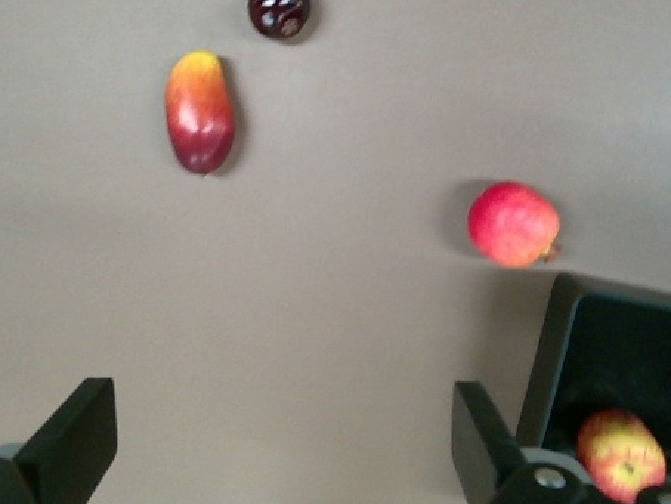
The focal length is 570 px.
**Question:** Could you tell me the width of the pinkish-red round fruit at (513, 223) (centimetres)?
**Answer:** Something like 8.0 centimetres.

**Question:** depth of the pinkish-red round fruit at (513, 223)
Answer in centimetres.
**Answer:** The depth is 49.4 centimetres.

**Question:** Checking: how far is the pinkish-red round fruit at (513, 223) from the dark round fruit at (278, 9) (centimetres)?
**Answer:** 28.7 centimetres or so.

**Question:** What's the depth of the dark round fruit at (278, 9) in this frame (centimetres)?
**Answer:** 53.2 centimetres, roughly.

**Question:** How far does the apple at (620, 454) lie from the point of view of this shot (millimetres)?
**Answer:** Close to 499 millimetres.

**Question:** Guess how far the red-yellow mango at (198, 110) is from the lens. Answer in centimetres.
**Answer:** It's 55.0 centimetres away.

